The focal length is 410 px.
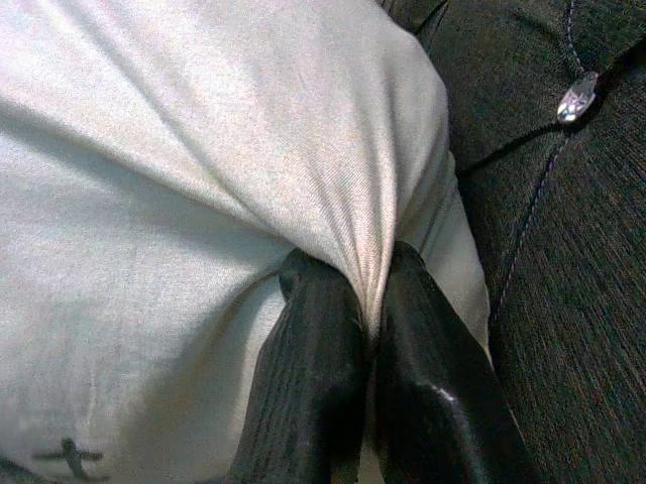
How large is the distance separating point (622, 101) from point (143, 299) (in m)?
0.150

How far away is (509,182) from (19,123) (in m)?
0.165

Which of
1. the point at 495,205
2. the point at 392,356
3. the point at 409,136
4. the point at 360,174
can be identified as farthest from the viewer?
the point at 495,205

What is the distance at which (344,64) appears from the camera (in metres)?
0.105

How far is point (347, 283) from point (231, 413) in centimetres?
5.3

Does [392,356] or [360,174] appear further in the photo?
[360,174]

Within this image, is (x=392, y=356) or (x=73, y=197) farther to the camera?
(x=73, y=197)

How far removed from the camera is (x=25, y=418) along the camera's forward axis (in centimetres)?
10.2

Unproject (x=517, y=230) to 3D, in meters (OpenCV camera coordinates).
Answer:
(0.073, -0.004, 0.158)

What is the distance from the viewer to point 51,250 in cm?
9.9

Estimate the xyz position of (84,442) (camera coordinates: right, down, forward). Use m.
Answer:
(-0.060, 0.050, 0.103)

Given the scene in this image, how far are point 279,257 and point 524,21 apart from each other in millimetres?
176

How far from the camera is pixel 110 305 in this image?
0.319 ft

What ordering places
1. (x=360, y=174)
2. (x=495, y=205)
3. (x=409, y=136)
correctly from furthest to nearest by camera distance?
1. (x=495, y=205)
2. (x=409, y=136)
3. (x=360, y=174)

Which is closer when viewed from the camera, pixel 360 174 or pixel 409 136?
pixel 360 174

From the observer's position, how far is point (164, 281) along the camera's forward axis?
3.84 inches

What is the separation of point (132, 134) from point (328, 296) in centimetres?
6.2

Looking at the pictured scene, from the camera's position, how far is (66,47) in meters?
0.105

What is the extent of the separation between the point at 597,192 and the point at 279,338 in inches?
4.59

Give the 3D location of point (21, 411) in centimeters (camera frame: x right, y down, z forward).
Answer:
(-7.4, 4.2, 10.1)

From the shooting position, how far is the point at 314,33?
0.107 metres

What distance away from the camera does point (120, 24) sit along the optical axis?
105 mm

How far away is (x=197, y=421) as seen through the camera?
4.07 inches
